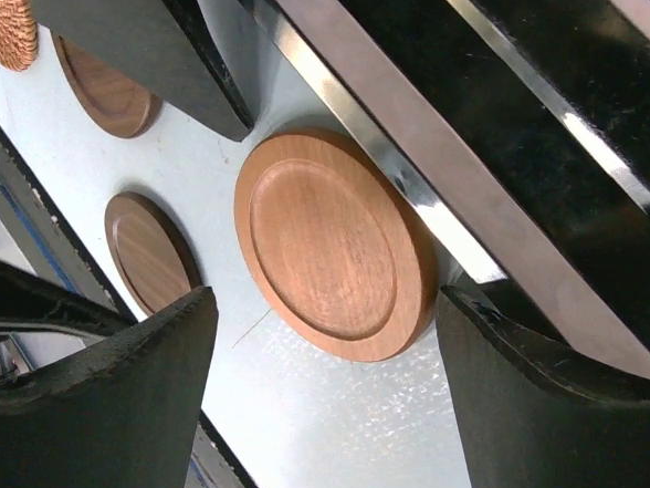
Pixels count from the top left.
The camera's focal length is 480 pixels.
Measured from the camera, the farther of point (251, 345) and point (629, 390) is point (251, 345).
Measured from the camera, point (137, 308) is 334 millimeters away.
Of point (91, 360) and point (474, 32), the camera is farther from point (474, 32).
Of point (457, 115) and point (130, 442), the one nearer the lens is point (130, 442).
